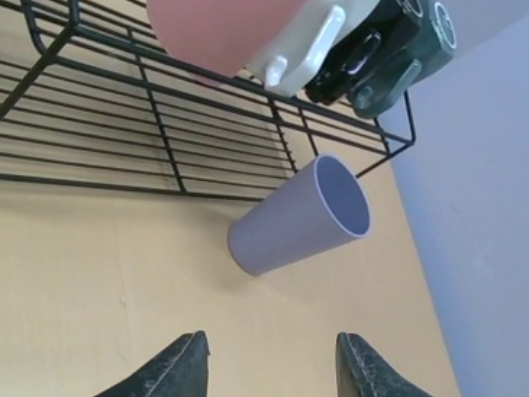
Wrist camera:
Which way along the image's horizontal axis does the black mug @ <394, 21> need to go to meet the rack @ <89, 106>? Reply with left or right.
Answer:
left
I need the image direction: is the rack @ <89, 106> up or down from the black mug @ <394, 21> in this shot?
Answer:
down
